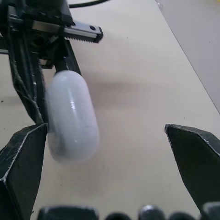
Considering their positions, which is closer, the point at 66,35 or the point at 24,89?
the point at 24,89

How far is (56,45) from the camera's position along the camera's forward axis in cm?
14.0

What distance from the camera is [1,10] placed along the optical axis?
0.123m

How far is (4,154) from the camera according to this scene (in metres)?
0.062

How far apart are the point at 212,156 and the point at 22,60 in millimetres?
115

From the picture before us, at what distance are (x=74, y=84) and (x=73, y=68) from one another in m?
0.037

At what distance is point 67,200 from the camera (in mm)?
134

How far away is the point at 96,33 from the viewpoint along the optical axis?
151 mm

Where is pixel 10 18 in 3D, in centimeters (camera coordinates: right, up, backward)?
(-6.5, 6.0, -11.1)

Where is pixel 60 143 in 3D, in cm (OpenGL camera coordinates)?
(-2.5, -1.7, -8.9)

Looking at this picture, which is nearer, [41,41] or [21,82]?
[21,82]

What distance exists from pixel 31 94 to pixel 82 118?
0.121ft

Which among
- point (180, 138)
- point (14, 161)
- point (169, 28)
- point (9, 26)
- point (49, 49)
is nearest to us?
point (14, 161)

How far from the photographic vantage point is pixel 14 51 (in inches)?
4.58

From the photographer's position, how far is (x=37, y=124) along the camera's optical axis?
9.6 centimetres

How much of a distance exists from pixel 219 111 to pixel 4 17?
1.001 feet

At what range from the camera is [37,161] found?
0.276ft
